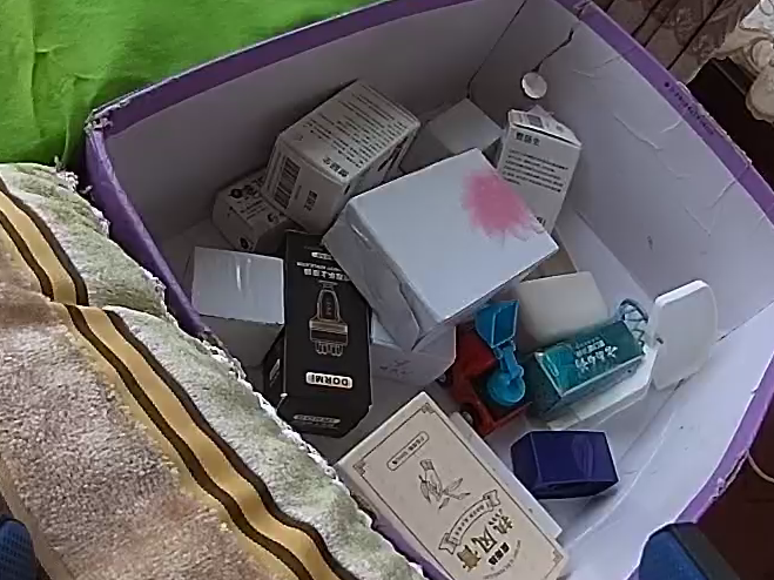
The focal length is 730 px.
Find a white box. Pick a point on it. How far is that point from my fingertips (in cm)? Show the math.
Where the fingertips would meet: at (335, 501), depth: about 13.1 cm
White box: at (431, 244), depth: about 30.6 cm
Ahead = object depth - fingertip depth = 30.6 - 13.1 = 17.5 cm
Right of the fingertips: about 4.0 cm
Down from the fingertips: about -6.3 cm
Total distance = sqrt(ahead^2 + right^2 + down^2) = sqrt(17.5^2 + 4.0^2 + (-6.3)^2) = 19.0 cm
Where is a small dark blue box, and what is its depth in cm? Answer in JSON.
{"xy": [556, 466], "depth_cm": 33.3}
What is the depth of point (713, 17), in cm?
124.7
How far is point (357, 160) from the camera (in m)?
0.318
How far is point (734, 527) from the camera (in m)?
0.988
